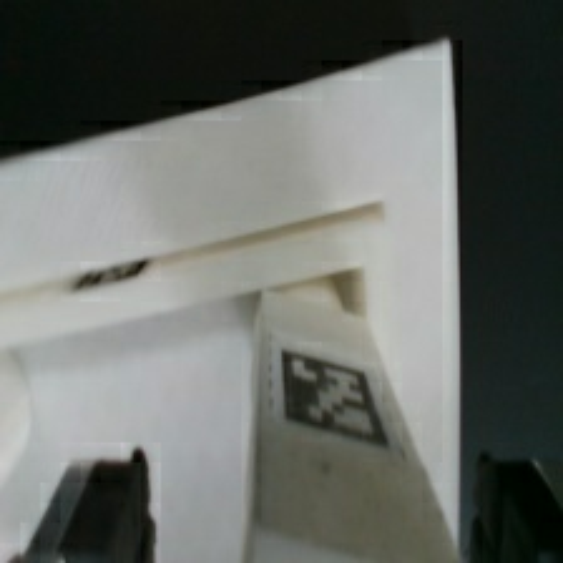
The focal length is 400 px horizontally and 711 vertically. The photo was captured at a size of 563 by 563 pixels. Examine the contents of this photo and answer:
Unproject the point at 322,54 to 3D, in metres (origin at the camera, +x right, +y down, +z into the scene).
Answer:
(0.012, -0.040, 0.127)

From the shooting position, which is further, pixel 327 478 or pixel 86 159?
pixel 86 159

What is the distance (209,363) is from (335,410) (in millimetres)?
71

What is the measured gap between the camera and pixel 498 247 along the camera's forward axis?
0.454ft

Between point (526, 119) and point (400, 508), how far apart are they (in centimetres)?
10.5

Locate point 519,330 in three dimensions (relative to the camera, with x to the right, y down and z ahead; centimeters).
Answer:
(8.4, 1.1, 14.4)

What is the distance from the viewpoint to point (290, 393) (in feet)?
0.26

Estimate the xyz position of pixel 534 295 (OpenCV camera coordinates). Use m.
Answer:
(0.088, 0.004, 0.142)

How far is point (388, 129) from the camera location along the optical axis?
0.341 feet

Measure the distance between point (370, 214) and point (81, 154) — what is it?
0.249 feet

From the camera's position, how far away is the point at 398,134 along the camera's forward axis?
0.342 feet

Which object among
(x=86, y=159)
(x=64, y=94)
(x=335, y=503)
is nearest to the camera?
(x=335, y=503)

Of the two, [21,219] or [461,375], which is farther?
[461,375]

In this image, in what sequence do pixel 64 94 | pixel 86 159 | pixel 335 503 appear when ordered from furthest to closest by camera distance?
pixel 64 94, pixel 86 159, pixel 335 503

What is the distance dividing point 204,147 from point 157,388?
0.200 feet

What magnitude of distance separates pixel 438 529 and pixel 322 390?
0.03m

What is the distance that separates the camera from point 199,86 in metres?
0.13

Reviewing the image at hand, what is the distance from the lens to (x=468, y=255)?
0.14 metres

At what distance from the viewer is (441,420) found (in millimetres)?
118

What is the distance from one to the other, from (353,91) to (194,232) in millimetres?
46

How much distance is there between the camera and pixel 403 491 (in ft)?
0.22

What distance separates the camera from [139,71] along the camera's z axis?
0.13 m

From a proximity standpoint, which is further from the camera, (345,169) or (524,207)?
(524,207)
